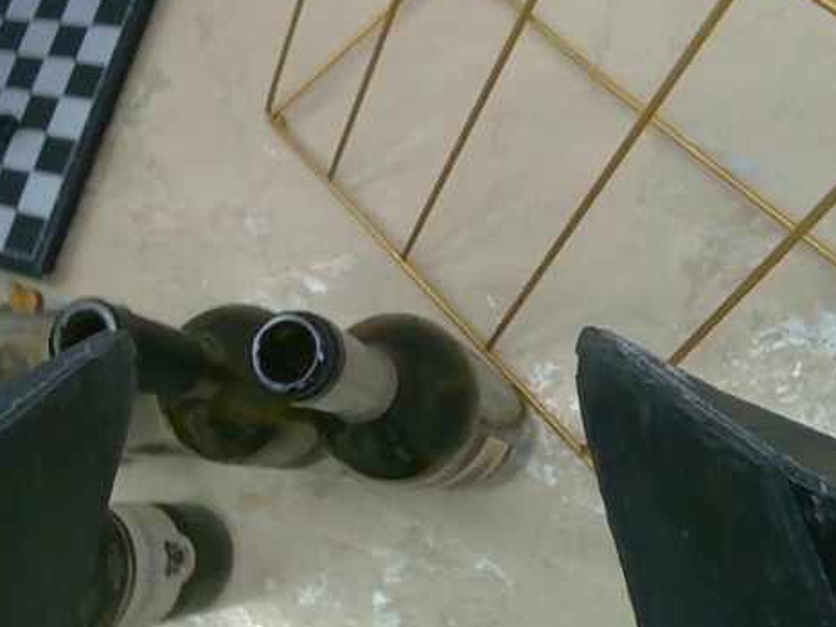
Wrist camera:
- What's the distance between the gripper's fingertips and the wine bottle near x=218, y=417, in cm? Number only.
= 20.0
